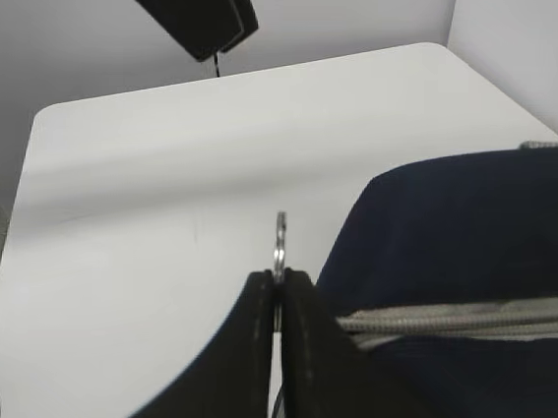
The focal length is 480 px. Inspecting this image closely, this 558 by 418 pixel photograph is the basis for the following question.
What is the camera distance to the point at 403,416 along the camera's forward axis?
0.06m

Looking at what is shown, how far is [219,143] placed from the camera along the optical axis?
615mm

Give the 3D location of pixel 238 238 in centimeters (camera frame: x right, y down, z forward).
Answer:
(-4.0, 2.9, 48.2)

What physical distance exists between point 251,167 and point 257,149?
0.04 metres

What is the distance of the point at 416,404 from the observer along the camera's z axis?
67mm

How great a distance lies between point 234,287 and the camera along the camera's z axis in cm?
43.5

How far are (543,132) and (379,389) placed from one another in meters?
0.62

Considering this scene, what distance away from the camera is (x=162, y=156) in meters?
0.60

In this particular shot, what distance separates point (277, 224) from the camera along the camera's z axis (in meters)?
0.49

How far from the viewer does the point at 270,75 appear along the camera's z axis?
0.76 metres

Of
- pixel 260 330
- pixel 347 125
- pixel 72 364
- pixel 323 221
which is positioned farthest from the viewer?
pixel 347 125

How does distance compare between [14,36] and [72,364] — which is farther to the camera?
[14,36]

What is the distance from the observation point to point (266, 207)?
0.52 metres

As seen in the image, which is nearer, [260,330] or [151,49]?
[260,330]

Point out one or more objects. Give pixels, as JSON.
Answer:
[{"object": "bag", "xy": [456, 229]}, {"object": "ring", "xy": [279, 242]}]

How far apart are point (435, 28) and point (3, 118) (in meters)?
0.71

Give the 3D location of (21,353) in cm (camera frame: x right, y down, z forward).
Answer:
(-20.9, 11.7, 39.8)

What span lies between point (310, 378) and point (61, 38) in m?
0.76
